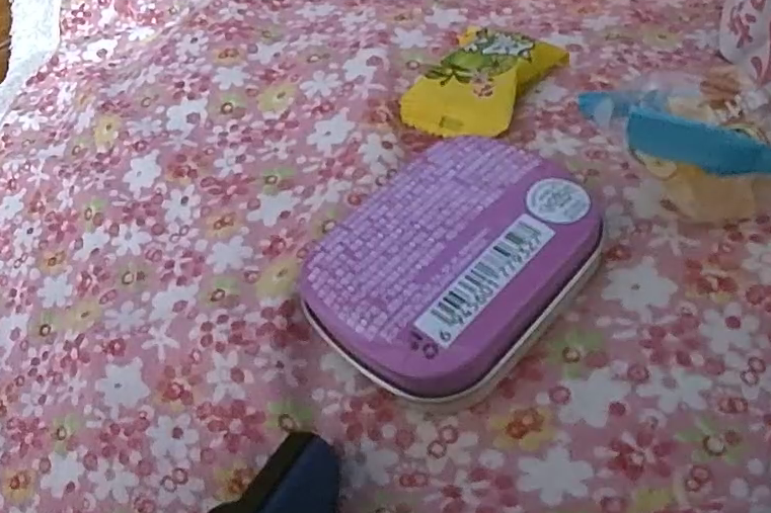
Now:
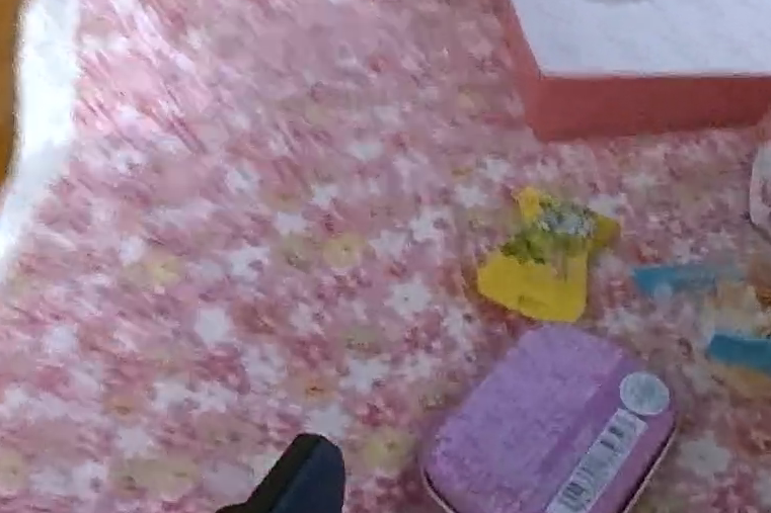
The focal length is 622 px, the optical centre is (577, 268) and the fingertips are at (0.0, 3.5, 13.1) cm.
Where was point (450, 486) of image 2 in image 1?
[319, 301]
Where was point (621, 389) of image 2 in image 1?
[529, 194]
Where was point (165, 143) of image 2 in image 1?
[137, 32]
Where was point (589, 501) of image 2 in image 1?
[468, 314]
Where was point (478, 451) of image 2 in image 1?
[353, 261]
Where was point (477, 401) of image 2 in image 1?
[365, 211]
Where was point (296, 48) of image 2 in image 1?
out of view
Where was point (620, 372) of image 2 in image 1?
[532, 179]
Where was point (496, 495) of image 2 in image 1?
[363, 306]
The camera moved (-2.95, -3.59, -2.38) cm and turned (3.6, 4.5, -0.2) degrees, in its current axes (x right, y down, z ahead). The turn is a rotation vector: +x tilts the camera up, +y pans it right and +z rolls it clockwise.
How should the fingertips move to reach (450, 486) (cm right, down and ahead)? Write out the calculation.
Same point in image 1: (319, 301)
Lens distortion: large, but it mostly cancels out here
Corrected for the turn = (319, 301) rotated by (-3.6, -4.5, 0.2) degrees = (258, 341)
Disparity in x = 258 − 450 = -192 px
Pixels from centre = 258 − 577 = -319 px
Depth = (focal length × move right − pixels from centre × move ahead) / disparity = (622 × (-2.95) − (-319) × (-2.38)) / (-192) = (-1834.9 − 759.22) / (-192) = -2594.12 / (-192) = 13.5 cm
Right of the camera ≈ -2.9 cm
Down from the camera ≈ 5.0 cm
Offset = (right, down, depth) − fingertips = (-2.9, 5.0, 13.5) − (0.0, 3.5, 13.1) = (-2.9, 1.5, 0.4) cm
Between the fingers? maybe
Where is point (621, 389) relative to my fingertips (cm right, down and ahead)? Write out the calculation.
Same point in image 1: (529, 194)
Lens distortion: small
Corrected for the turn = (529, 194) rotated by (-3.6, -4.5, 0.2) degrees = (480, 233)
Disparity in y = 233 − 389 = -156 px
Pixels from centre = 233 − 268 = -35 px
Depth = (focal length × move down − pixels from centre × move ahead) / disparity = (622 × (-3.59) − (-35) × (-2.38)) / (-156) = (-2232.98 − 83.3) / (-156) = -2316.28 / (-156) = 14.8 cm
Right of the camera = (x − centre x) × depth / focal length = (621 − 577) × 14.8 / 622 = 1.0 cm
Down from the camera = (y − centre y) × depth / focal length = (389 − 268) × 14.8 / 622 = 2.9 cm
Offset = (right, down, depth) − fingertips = (1.0, 2.9, 14.8) − (0.0, 3.5, 13.1) = (1.0, -0.6, 1.7) cm
Between the fingers? no
